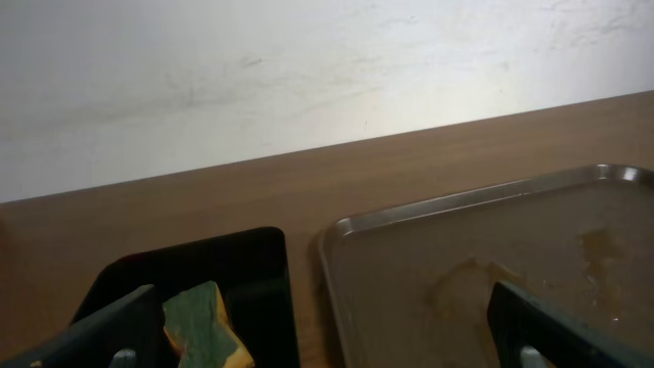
**does the tool need to go right to center on the small black tray at (239, 260)
A. Yes
B. No**
B

**Still short of the small black tray at (239, 260) after the jaws advance 120 mm straight ahead?
A. Yes
B. No**
A

